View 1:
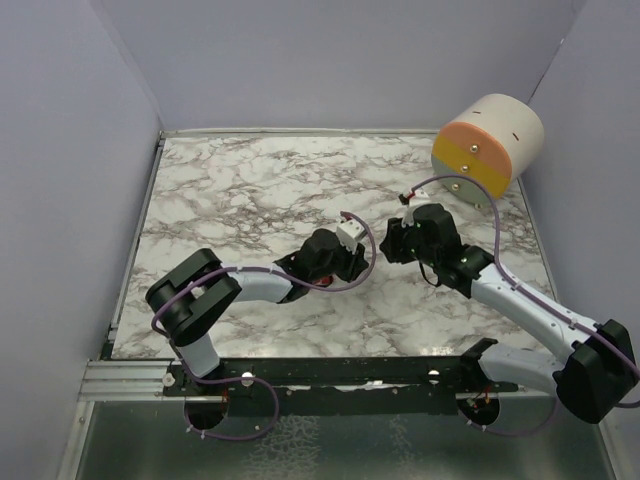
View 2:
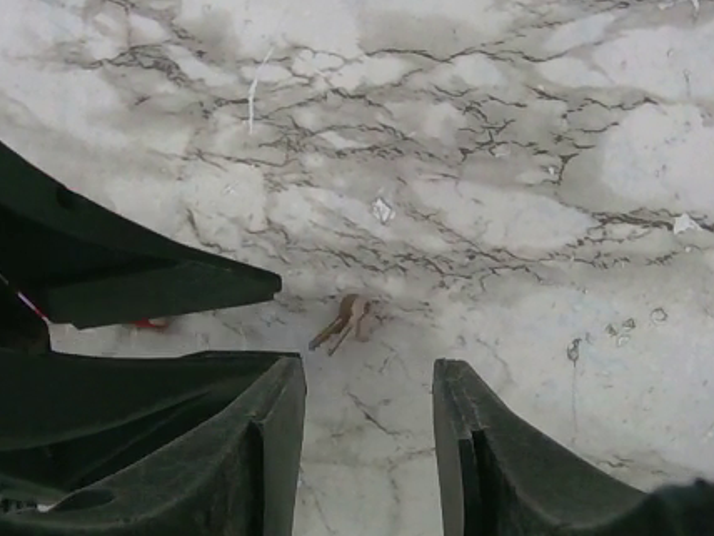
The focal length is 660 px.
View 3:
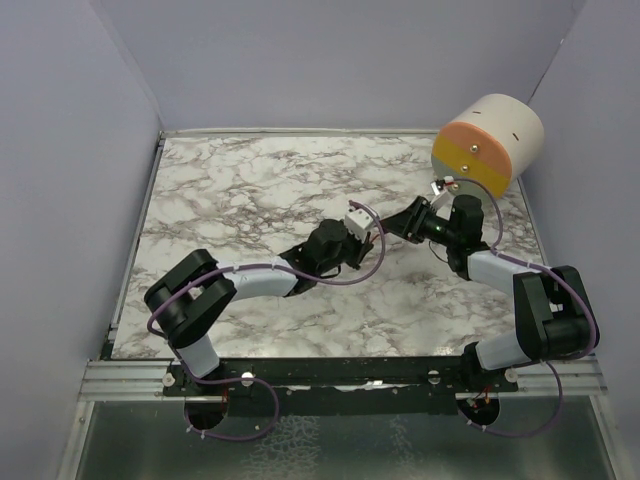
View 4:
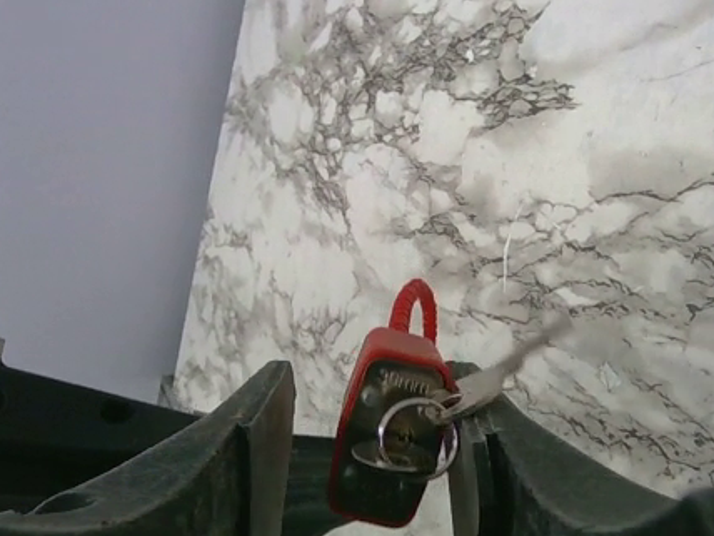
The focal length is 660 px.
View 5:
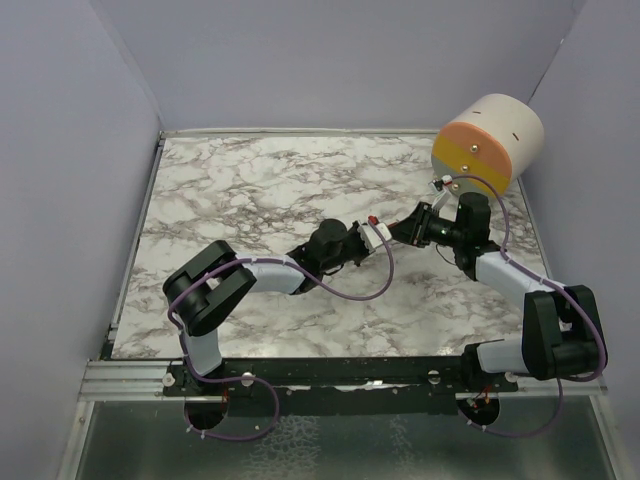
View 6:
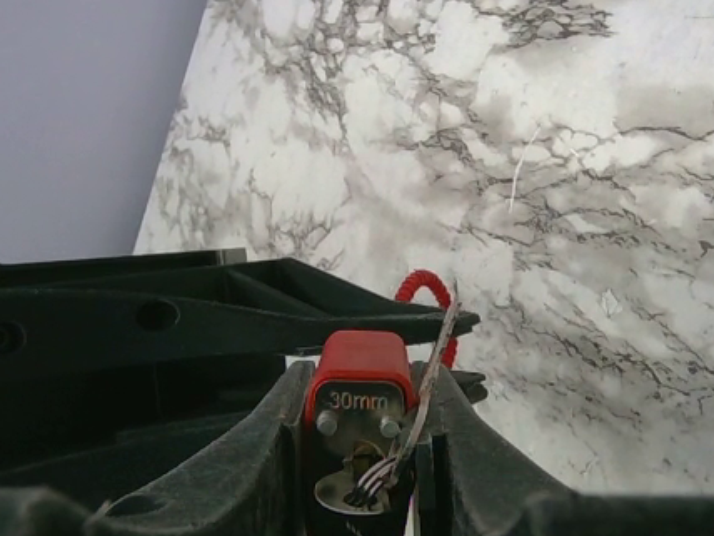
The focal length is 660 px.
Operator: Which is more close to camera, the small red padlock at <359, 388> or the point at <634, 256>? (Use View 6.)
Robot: the small red padlock at <359, 388>
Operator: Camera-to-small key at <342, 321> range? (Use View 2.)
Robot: 28.6 centimetres
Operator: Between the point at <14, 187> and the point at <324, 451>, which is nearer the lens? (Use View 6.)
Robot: the point at <324, 451>
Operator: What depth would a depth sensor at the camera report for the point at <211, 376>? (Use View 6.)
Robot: 19.1 centimetres
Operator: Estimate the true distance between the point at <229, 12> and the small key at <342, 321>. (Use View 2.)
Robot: 15.3 centimetres
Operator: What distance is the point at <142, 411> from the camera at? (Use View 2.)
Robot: 17.1 centimetres
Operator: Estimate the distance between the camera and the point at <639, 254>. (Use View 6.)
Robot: 24.8 centimetres
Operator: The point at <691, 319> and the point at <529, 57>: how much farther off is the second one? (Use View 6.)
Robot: 8.8 centimetres
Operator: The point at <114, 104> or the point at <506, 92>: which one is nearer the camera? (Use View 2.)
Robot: the point at <506, 92>
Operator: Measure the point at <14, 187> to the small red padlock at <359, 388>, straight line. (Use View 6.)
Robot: 73.9 centimetres
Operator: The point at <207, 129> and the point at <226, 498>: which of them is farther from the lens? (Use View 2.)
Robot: the point at <207, 129>
